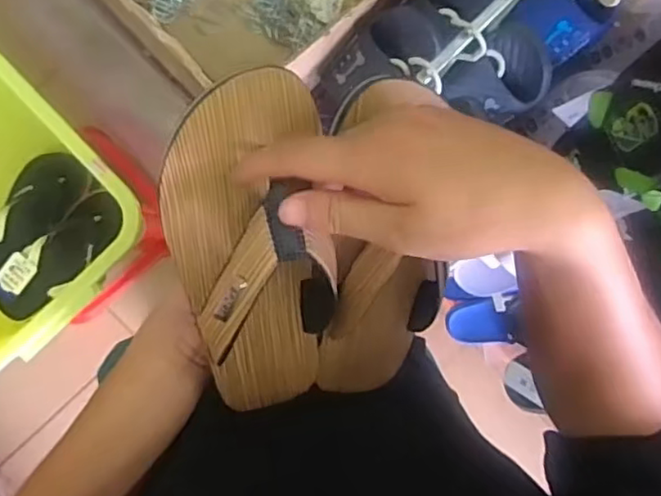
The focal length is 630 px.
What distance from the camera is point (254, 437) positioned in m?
0.654

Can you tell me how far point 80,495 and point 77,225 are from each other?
0.674 metres

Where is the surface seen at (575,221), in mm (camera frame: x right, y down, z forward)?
(116, -13, 299)

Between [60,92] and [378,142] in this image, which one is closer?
[378,142]

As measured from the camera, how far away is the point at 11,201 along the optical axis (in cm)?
100.3

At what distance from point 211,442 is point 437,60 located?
17.67 inches

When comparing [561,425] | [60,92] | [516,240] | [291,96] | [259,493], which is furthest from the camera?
[60,92]

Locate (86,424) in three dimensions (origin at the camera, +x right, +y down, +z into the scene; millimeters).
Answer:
(-171, 123, 440)

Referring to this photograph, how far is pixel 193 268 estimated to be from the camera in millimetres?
387

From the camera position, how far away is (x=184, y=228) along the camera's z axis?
0.372 m

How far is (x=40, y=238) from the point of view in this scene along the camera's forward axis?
3.266 feet

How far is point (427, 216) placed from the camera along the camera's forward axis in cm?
30.3

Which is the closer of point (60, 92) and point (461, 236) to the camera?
point (461, 236)

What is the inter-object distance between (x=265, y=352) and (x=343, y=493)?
0.939 feet

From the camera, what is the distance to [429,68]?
2.079 ft

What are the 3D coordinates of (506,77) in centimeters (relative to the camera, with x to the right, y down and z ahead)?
(21.0, -20.3, 75.0)

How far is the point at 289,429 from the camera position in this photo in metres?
0.660

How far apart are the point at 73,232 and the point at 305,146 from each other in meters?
0.801

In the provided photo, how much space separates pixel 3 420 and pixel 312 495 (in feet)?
3.502

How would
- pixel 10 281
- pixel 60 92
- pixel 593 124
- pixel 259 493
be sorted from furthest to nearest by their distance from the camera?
pixel 60 92
pixel 10 281
pixel 259 493
pixel 593 124

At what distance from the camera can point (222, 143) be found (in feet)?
1.160

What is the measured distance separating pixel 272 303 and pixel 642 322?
0.749 feet

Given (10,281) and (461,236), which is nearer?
(461,236)
